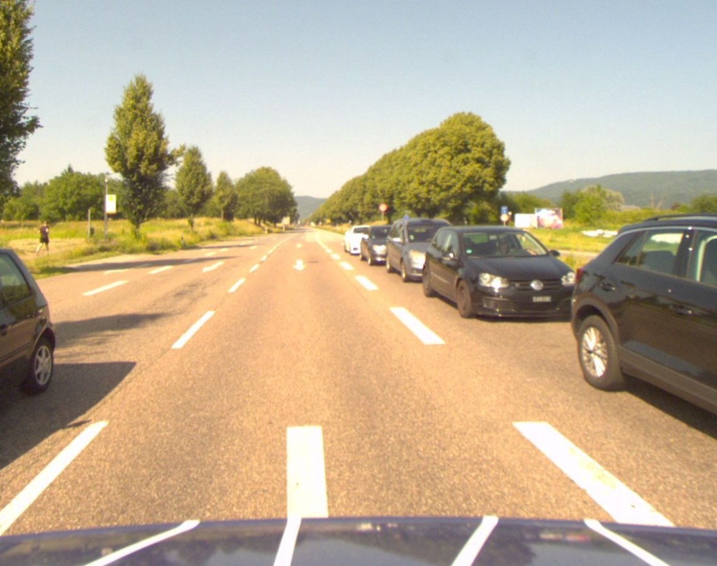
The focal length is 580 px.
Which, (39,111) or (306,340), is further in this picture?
(39,111)

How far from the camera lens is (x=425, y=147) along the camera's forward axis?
262 feet

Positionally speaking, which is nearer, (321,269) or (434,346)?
(434,346)

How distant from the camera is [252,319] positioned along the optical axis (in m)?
10.1

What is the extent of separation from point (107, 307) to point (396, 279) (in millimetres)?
8145

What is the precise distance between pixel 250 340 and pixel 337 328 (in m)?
1.49

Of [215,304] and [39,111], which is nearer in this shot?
[215,304]

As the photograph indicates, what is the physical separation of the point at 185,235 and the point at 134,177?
54.2 feet

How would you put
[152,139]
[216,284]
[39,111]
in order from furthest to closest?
1. [152,139]
2. [39,111]
3. [216,284]

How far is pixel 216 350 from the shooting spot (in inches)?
301

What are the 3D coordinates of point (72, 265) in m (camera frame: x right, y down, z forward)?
(-12.36, -0.72, 23.96)

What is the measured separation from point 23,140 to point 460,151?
217ft

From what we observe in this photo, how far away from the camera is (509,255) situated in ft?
35.7

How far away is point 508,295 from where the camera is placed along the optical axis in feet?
29.1

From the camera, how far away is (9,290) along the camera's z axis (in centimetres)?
496

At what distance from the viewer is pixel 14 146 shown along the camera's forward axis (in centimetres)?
1844

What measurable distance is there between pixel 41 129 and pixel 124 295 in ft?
32.4

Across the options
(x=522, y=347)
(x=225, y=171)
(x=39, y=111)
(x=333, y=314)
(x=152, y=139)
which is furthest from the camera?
(x=225, y=171)

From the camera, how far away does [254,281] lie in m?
16.4

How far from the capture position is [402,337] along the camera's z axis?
8587 millimetres

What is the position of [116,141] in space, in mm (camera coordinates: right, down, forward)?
(-15531, -9065, 35221)

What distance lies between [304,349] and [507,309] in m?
3.04

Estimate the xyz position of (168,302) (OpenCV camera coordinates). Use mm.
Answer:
(-4146, 415, 12354)
